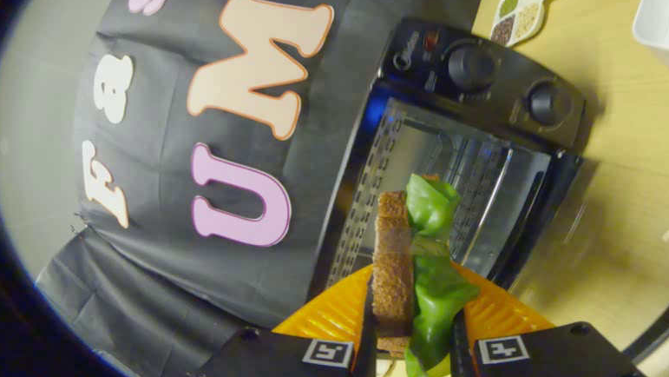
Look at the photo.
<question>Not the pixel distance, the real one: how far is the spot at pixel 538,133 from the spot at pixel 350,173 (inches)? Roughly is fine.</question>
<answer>5 inches</answer>
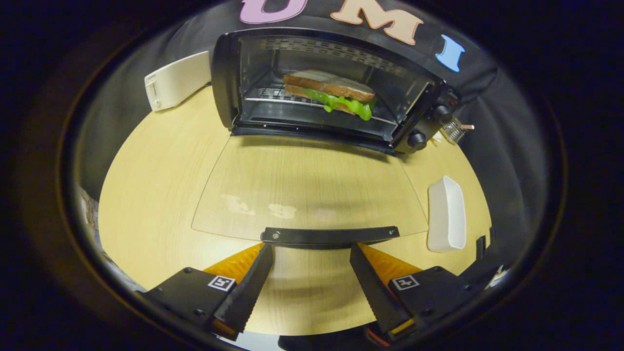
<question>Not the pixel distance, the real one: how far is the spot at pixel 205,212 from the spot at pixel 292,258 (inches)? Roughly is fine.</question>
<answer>5 inches</answer>
